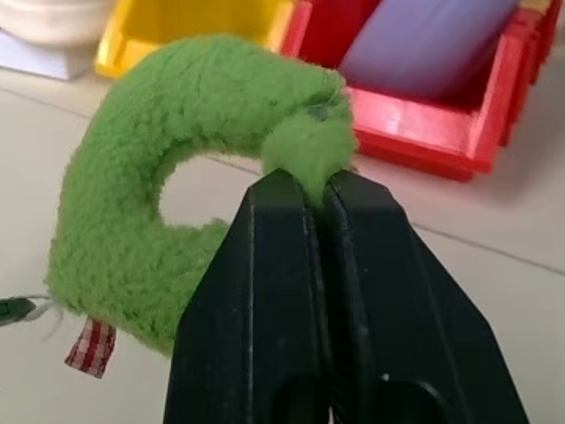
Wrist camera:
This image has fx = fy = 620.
What depth would a depth sensor at the camera report for pixel <557, 294> in mm?
=> approx. 255 mm
How much distance separates the camera from pixel <192, 247> in mm?
=> approx. 101 mm
Give me the range from the camera to pixel <149, 267>. Use mm.
=> approx. 100 mm
